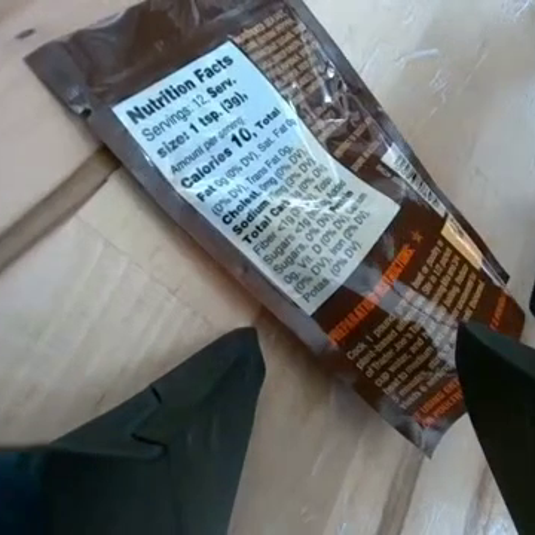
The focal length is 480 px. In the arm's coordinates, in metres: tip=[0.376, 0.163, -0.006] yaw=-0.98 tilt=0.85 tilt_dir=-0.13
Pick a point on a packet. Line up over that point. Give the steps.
Packet: pixel (213, 83)
Where the gripper would land: (351, 347)
Error right in the image: about -0.037 m
Error up in the image: about 0.055 m
Image right, in the arm's axes = (cos(yaw), sin(yaw)) = (cos(-0.98), sin(-0.98)) = (0.557, -0.830)
Image up, in the arm's axes = (-sin(yaw), cos(yaw)) = (0.830, 0.557)
Move = error right * image right + error up * image up = -0.037 * (0.557, -0.830) + 0.055 * (0.830, 0.557) = (0.025, 0.061) m
Goal = tip + move = (0.376, 0.163) + (0.025, 0.061) = (0.401, 0.224) m
Distance to move = sqrt(0.025^2 + 0.061^2) = 0.066 m
Lined up to begin with (within 0.02 m)? 0.066 >= 0.02, so no
